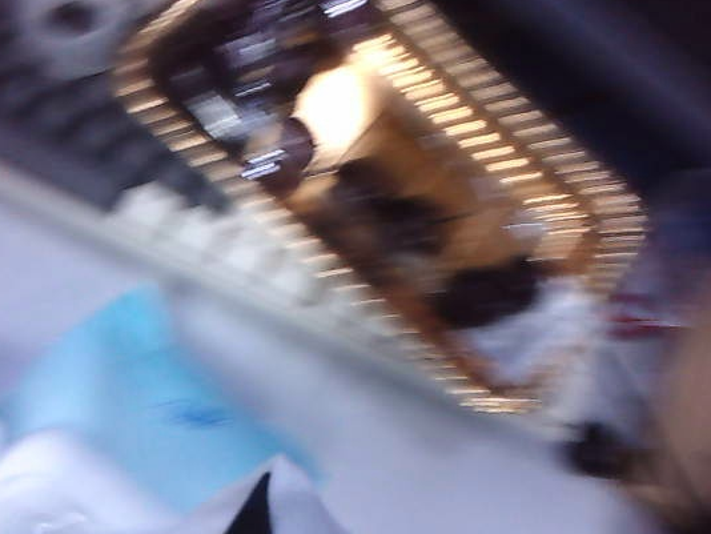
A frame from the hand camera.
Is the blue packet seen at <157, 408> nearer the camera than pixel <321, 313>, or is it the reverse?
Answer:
The blue packet seen at <157, 408>.
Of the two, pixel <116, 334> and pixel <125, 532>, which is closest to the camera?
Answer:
Pixel <125, 532>.
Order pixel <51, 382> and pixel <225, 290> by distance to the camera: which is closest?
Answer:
Pixel <51, 382>.
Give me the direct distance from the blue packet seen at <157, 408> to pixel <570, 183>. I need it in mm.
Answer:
224 millimeters.
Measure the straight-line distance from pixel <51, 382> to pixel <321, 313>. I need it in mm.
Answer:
119 millimeters.
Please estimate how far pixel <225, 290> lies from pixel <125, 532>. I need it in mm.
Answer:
116 millimeters.
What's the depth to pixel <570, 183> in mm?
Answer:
312 millimeters.
